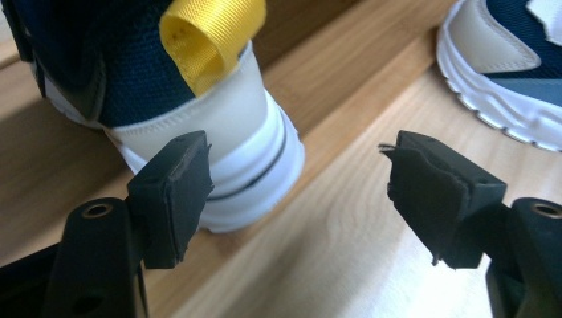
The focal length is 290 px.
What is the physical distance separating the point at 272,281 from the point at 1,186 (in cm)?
16.3

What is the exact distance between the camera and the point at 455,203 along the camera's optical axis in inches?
2.91

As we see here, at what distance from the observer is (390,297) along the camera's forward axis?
0.14 m

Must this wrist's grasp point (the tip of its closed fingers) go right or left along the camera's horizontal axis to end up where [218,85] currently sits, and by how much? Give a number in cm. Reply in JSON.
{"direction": "left", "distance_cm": 2.7}

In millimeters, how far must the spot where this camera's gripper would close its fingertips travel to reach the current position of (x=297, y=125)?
73

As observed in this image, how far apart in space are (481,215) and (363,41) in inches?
6.95

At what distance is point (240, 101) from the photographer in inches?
4.31

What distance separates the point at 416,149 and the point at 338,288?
0.08 m

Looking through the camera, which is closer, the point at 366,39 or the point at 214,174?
the point at 214,174

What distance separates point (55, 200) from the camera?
0.16 metres

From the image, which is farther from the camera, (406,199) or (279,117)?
(279,117)

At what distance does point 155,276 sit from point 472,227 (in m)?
0.13

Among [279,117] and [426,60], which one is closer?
[279,117]

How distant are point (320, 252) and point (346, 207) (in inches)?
1.15

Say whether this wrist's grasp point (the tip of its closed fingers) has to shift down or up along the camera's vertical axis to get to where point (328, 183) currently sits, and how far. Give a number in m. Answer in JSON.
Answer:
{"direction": "down", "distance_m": 0.019}

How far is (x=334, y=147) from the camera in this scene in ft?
0.57

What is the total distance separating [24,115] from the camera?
18.6cm

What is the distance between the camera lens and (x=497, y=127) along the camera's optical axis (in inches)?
7.08

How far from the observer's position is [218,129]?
10.6 centimetres

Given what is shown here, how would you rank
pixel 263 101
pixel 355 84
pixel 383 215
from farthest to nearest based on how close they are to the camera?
pixel 355 84 → pixel 383 215 → pixel 263 101

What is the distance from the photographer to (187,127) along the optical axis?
9.8 cm

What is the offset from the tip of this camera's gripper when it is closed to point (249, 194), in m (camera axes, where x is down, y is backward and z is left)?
(0.020, -0.018, 0.018)

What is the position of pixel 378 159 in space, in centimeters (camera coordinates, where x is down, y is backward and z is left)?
(0.0, -17.3, -5.9)

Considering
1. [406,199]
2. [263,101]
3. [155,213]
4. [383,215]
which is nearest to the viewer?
[155,213]

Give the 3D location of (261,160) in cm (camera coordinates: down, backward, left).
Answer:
(0.1, -12.4, 0.8)

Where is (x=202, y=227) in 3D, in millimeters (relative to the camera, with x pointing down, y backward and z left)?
(34, -142, 39)

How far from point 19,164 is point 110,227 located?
0.16m
